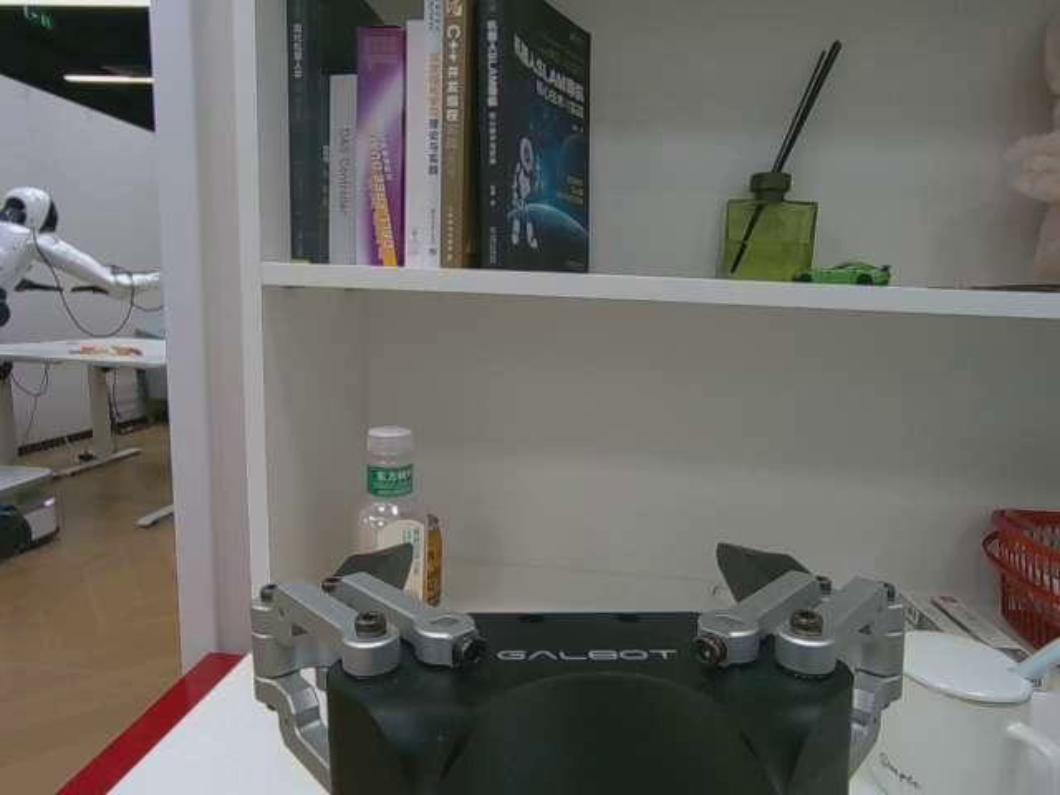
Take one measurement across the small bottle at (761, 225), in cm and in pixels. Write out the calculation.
Physical span: about 8.7 cm
Edge pixels: (726, 224), (814, 228)
Apparent span = sqrt((814 - 726)^2 + (228 - 224)^2) = 88 px
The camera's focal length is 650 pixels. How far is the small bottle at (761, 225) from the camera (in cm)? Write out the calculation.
Distance from the camera = focal length * physical span / apparent span = 650 * 8.7 / 88 = 64.3 cm
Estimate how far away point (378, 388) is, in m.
0.782
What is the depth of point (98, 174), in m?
4.397
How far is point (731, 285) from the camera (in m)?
0.489
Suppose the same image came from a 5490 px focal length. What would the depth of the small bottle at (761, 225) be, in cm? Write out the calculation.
Distance from the camera = focal length * physical span / apparent span = 5490 * 8.7 / 88 = 542.8 cm
